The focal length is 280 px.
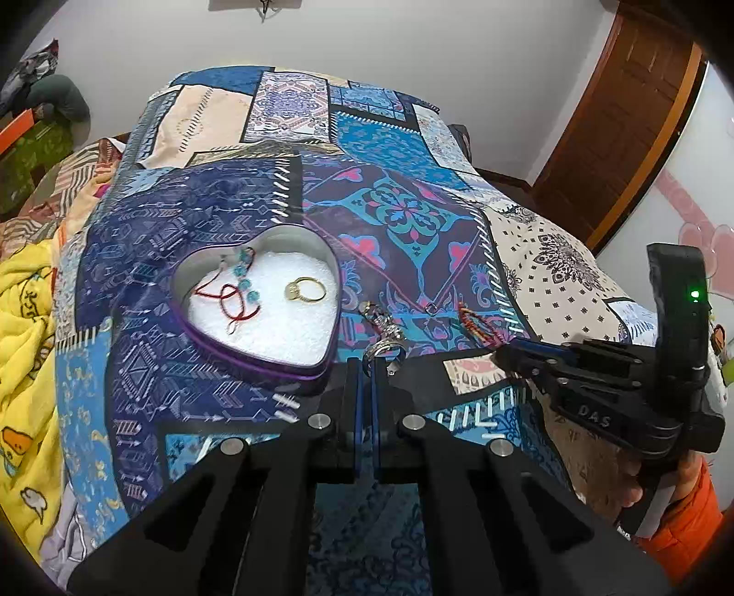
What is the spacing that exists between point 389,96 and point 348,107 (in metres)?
0.16

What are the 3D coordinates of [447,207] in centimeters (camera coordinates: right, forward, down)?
(8.3, 27.9, -9.2)

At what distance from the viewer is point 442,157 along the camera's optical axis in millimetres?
569

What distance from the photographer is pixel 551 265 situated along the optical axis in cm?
26.7

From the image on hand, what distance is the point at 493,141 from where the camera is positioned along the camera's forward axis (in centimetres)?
154.9

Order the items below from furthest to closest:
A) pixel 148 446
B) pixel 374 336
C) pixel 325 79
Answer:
1. pixel 325 79
2. pixel 374 336
3. pixel 148 446

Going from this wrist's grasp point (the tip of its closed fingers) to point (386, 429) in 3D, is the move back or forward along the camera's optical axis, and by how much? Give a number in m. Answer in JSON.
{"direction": "back", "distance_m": 0.052}

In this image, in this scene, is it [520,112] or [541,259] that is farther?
[520,112]

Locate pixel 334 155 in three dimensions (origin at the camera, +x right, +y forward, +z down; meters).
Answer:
(-0.041, 0.307, -0.168)

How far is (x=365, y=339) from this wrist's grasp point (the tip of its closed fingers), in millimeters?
50

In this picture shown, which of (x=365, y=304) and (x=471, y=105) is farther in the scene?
(x=471, y=105)

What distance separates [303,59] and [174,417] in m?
1.43

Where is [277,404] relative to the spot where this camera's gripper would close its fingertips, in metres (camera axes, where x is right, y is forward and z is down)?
(-0.047, 0.004, 0.022)

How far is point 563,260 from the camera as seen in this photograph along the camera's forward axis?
26.1 centimetres

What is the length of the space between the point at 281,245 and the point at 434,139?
1.957 feet

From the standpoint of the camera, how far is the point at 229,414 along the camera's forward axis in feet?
0.40

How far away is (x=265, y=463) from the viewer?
0.204ft

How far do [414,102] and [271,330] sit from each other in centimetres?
76.3

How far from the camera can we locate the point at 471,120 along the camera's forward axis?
1396 mm

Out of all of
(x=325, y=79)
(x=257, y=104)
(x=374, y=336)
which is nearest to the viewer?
(x=374, y=336)

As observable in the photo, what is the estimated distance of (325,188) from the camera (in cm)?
23.5

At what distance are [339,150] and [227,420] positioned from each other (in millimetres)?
368

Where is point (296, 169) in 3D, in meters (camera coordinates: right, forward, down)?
(-0.066, 0.236, -0.116)

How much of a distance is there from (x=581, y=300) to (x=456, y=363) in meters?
0.16

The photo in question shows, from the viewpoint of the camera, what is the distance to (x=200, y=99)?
1.257ft

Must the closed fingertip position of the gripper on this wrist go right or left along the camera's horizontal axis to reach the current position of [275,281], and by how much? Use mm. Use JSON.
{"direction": "left", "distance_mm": 54}

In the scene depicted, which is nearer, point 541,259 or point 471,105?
point 541,259
